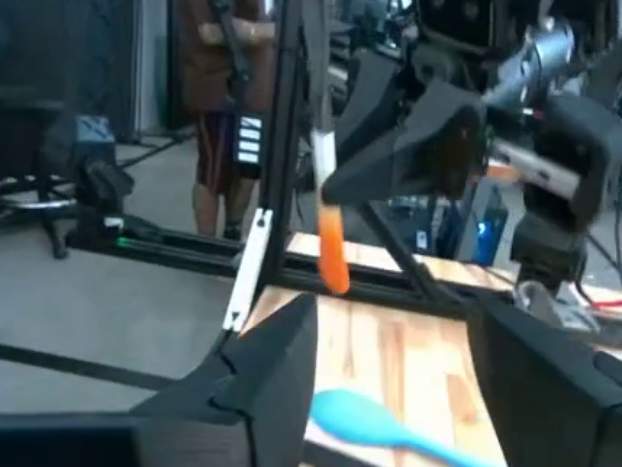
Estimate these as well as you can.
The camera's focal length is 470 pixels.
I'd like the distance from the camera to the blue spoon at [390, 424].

Its depth is about 41 centimeters.

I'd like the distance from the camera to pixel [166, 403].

Its depth is about 6 centimeters.

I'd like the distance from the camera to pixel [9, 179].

Its depth is about 265 centimeters.

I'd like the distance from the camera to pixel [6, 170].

Its depth is about 263 centimeters.

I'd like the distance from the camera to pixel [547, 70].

Its depth is about 25 centimeters.

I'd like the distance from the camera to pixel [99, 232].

Its depth is about 66 centimeters.

